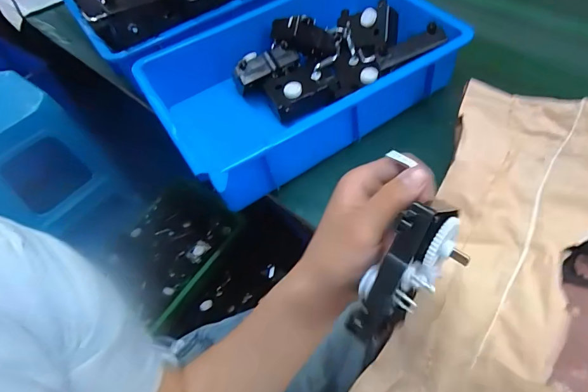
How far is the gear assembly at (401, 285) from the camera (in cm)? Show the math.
Edge pixels: (347, 325), (459, 215)
True span ≈ 10.5 cm
Span in pixels = sqrt((459 - 347)^2 + (325 - 215)^2) = 157 px
Focal length ≈ 380 px
Depth = focal length * true span / span in pixels = 380 * 10.5 / 157 = 25.4 cm
